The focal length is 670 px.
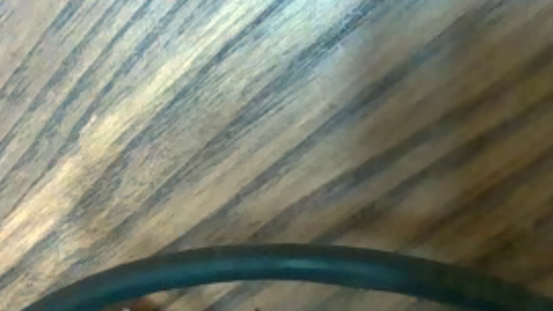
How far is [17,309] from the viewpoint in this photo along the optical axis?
0.121 m

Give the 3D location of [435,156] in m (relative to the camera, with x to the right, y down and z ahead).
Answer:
(0.022, 0.000, 0.092)

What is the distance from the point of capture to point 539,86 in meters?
0.086

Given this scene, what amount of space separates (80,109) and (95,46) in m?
0.011

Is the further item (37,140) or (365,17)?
(37,140)

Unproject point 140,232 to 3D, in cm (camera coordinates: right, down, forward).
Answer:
(-2.2, 1.3, 10.9)

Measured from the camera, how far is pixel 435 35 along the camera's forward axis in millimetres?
89

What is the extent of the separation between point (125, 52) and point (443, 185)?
0.051m

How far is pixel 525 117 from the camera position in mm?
87

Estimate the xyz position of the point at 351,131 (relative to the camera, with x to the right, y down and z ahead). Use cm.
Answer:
(1.1, -0.3, 9.5)

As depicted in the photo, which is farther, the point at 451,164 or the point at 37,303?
the point at 37,303

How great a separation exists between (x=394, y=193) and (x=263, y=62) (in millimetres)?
27

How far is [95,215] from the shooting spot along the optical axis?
0.365 feet

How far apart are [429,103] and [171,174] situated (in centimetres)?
4.1

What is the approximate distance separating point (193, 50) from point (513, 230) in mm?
53

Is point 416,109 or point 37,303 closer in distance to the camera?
point 416,109

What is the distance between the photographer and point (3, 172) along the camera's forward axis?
4.54 inches

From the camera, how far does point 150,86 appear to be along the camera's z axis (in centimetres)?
10.3

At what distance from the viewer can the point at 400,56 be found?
0.091 metres

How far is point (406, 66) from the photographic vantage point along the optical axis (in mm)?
91

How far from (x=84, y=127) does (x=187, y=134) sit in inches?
0.71
